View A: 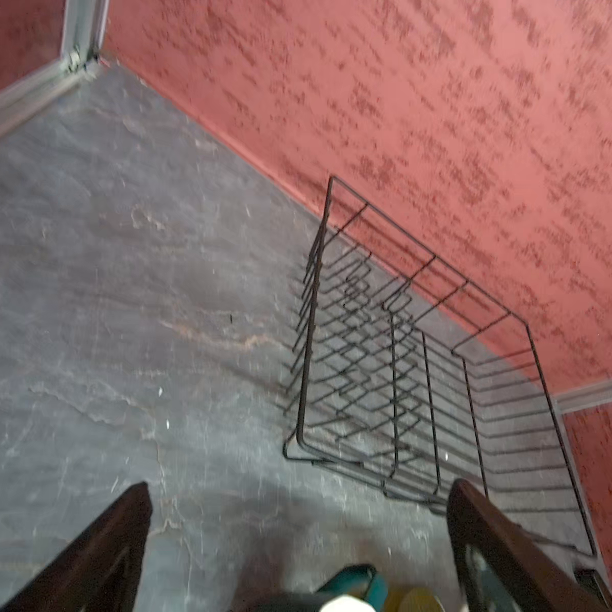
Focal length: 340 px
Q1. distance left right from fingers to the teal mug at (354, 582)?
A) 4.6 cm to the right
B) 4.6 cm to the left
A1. A

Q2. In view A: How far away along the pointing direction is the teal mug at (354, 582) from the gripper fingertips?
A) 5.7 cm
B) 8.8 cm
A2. B

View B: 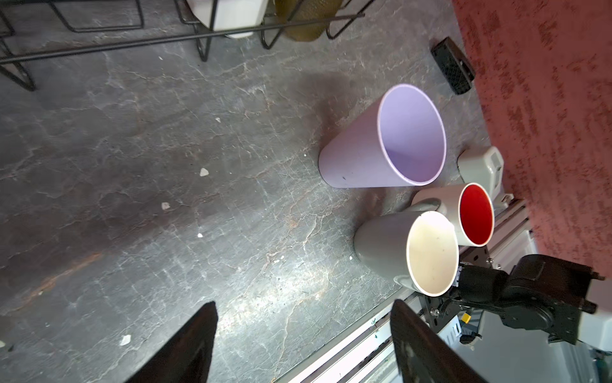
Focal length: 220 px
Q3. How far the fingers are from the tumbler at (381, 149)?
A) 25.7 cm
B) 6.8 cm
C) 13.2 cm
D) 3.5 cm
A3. C

